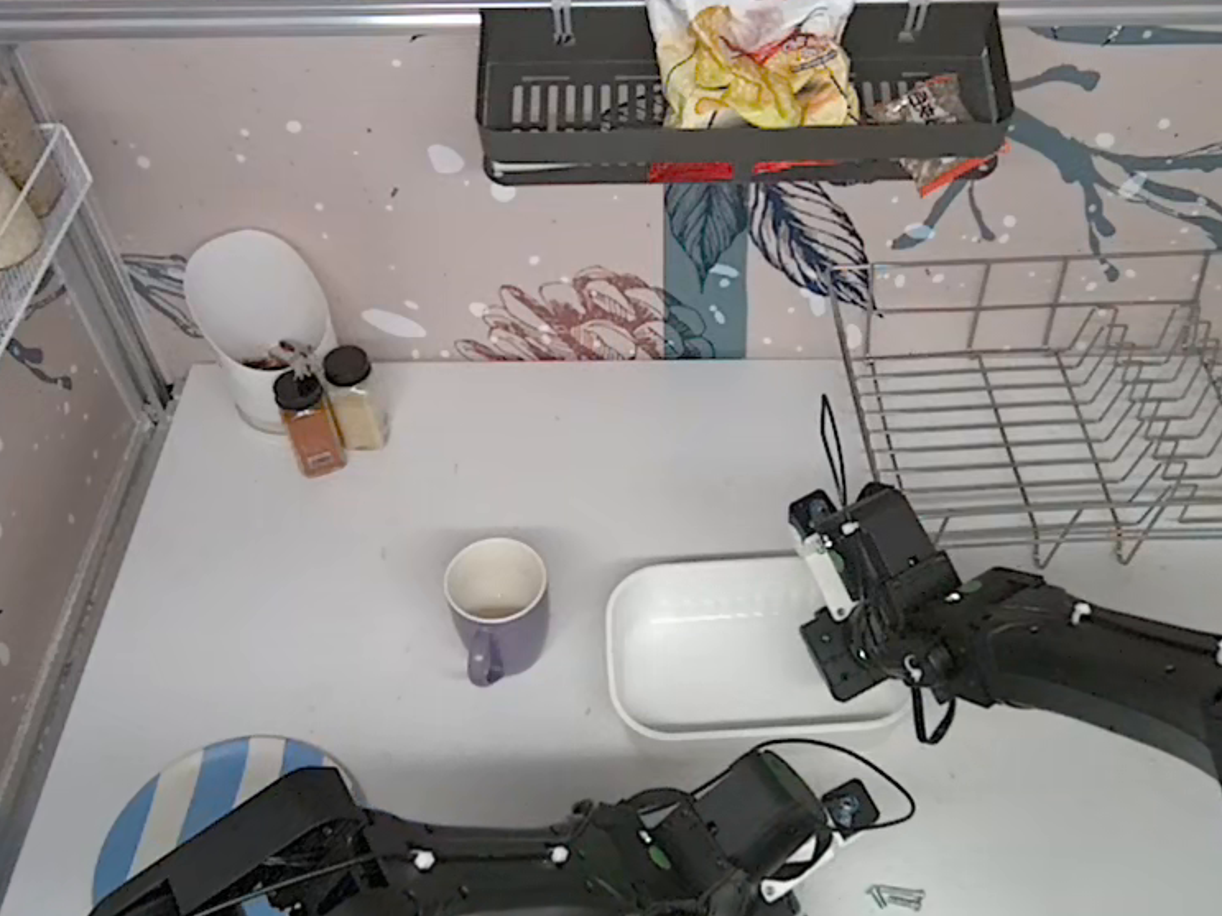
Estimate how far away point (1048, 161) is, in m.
1.122
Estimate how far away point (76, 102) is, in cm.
103.4
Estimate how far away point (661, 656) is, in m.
1.036
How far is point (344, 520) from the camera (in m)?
1.147
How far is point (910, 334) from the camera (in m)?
1.246
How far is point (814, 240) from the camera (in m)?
1.188
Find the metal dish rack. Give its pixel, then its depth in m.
(1132, 407), 1.129 m
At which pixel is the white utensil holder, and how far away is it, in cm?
(265, 305), 112.9 cm
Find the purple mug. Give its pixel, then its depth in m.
(495, 587), 0.988 m
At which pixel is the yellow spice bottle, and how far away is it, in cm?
(364, 420), 114.7 cm
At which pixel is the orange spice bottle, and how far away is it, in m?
(319, 444), 1.130 m
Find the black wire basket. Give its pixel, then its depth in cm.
(569, 102), 95.1 cm
